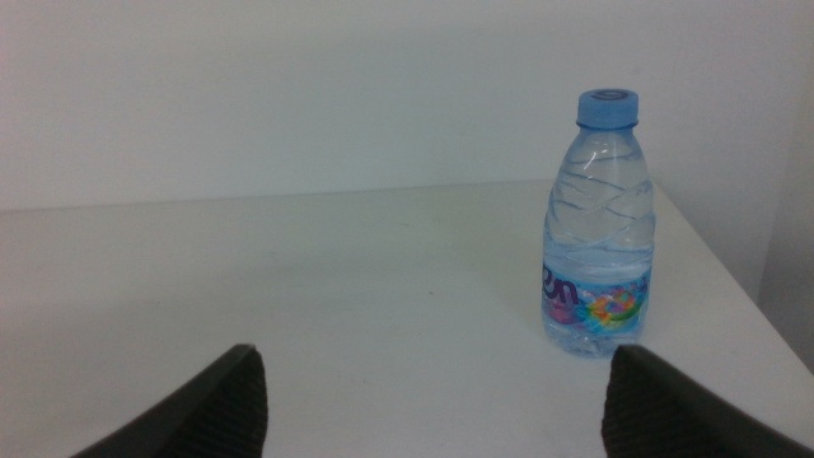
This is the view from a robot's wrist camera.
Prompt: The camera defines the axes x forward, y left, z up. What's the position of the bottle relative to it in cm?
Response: (33.5, -11.3, 0.6)

